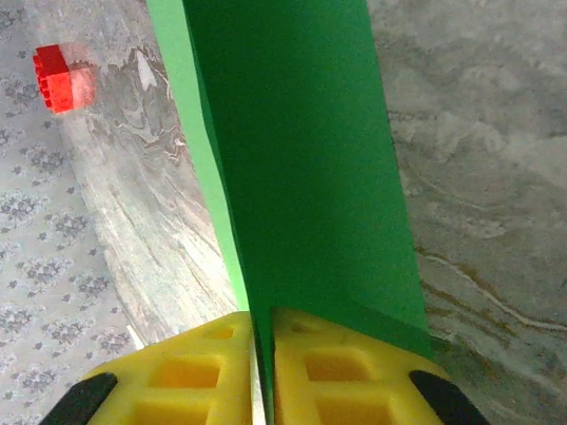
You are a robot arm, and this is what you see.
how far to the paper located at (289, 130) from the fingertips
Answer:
45 mm
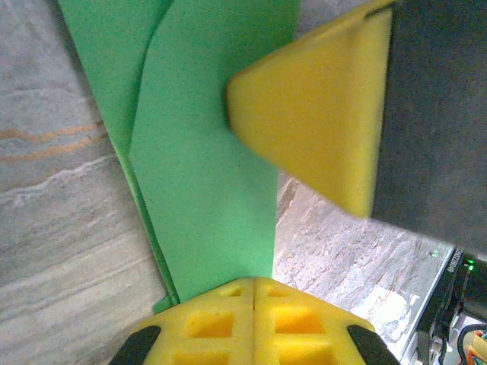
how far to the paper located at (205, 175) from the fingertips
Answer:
43 mm
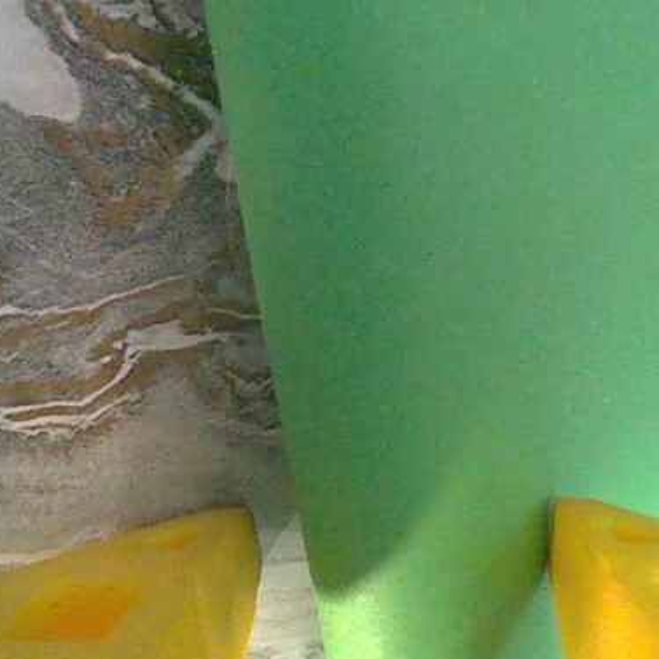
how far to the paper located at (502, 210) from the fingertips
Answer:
46 mm
